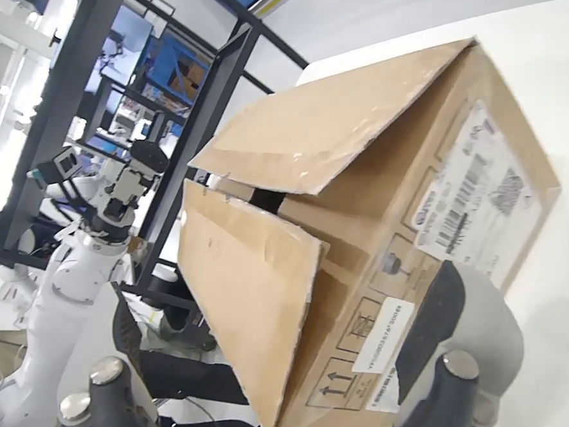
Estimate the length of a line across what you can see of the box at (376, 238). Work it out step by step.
Actual size ≈ 28.2 cm
Opposite edges: (211, 326), (541, 151)
Size in pixels = √((541 − 211)² + (326 − 151)²) = 374 px
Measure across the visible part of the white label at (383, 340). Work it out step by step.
Actual size ≈ 5.4 cm
Opposite edges: (369, 372), (402, 300)
Size in pixels = √((402 − 369)² + (372 − 300)²) = 79 px
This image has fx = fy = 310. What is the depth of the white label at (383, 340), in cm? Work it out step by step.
Depth = focal length × actual size / size in pixels = 310 × 5.4 / 79 = 21.2 cm
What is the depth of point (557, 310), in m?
0.218
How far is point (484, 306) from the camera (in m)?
0.075
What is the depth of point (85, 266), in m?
0.489
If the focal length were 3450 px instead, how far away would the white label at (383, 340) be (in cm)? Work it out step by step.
Depth = focal length × actual size / size in pixels = 3450 × 5.4 / 79 = 235.8 cm
